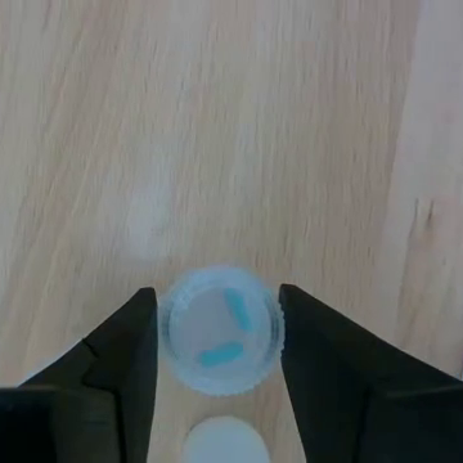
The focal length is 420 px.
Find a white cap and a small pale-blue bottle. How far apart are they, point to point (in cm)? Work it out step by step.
White cap: pixel (225, 443), depth ≈ 16.4 cm
Small pale-blue bottle: pixel (224, 331), depth ≈ 10.5 cm
Offset in the image plane ≈ 5.8 cm
Depth offset = 16.4 − 10.5 = 5.9 cm
Distance = √(offset in the image plane² + depth offset²) = √(5.8² + 5.9²) = 8.3 cm
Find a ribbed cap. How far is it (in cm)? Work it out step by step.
Location: (178, 354)
Edges: (218, 266), (225, 395)
Size in pixels = √((225 − 218)² + (395 − 266)²) = 129 px
Actual size ≈ 3.2 cm
Depth = focal length × actual size / size in pixels = 420 × 3.2 / 129 = 10.4 cm
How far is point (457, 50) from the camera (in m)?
0.293
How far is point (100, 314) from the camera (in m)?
0.171
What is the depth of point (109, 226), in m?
0.171
